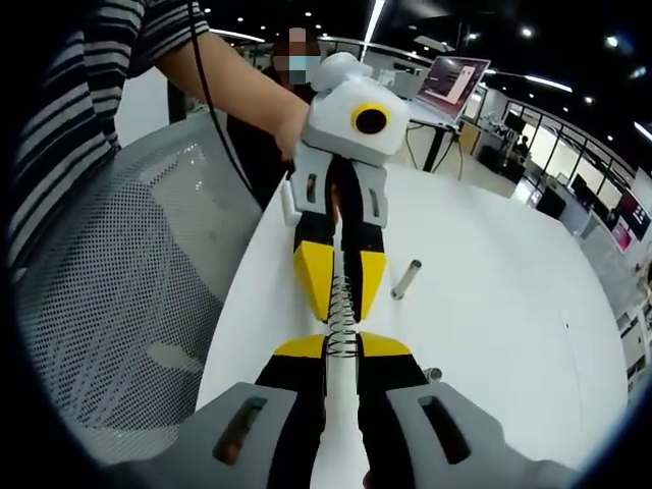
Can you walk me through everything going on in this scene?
Two grippers with yellow and black fingers meet over a white table, holding a metal coil between them, with small metal cylinders lying nearby. Someone in a striped top reaches in from the left beside a grey mesh surface, and another person is behind the far gripper. Beyond them is a large office-like room with desks, screens, ceiling lights and windows.
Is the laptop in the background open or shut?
The laptop is open, with its screen lit.
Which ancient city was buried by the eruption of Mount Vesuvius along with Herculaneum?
Pompeii
How far back from the lens is the surface at (x=277, y=214)? Measure in cm.
32.5 centimetres
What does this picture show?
It shows two yellow-tipped grippers holding a coiled metal piece between them above a white table in an office-like room.
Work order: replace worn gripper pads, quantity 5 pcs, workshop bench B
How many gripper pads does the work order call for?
The work order calls for 5 pcs.
